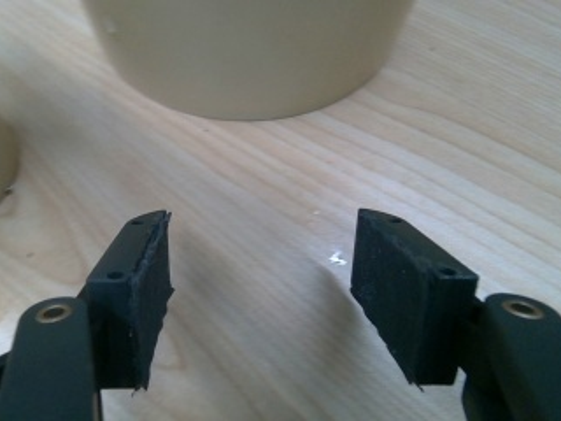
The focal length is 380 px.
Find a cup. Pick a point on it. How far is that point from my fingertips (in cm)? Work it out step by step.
Where the fingertips would meet: pixel (259, 232), depth ≈ 11.2 cm
Cup: pixel (228, 58), depth ≈ 11.9 cm
Forward = object depth - fingertip depth = 11.9 - 11.2 = 0.7 cm
Right of the fingertips ≈ -0.9 cm
Down from the fingertips ≈ -5.4 cm
Total distance = √(forward² + right² + down²) = √(0.7² + (-0.9)² + (-5.4)²) = 5.5 cm
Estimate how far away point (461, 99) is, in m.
0.150
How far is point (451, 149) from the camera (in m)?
0.138
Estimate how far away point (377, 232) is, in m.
0.082
